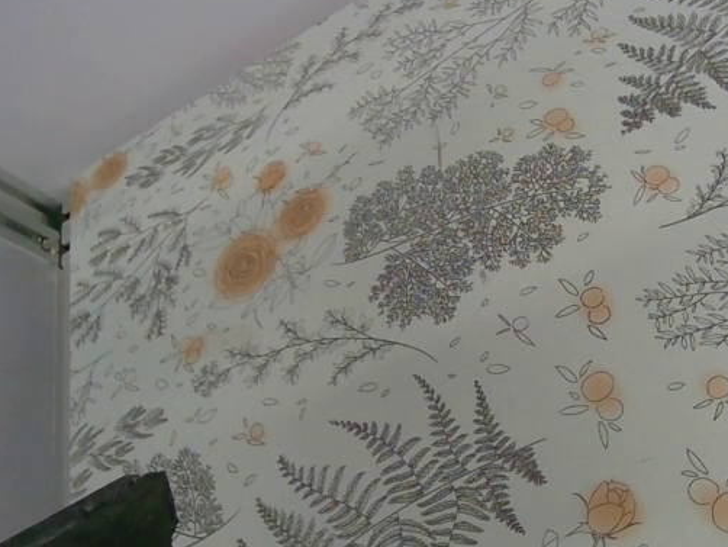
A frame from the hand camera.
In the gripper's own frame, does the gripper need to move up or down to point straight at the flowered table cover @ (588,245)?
down
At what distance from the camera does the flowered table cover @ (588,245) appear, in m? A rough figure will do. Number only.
0.26
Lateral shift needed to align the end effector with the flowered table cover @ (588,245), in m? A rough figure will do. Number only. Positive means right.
+0.05
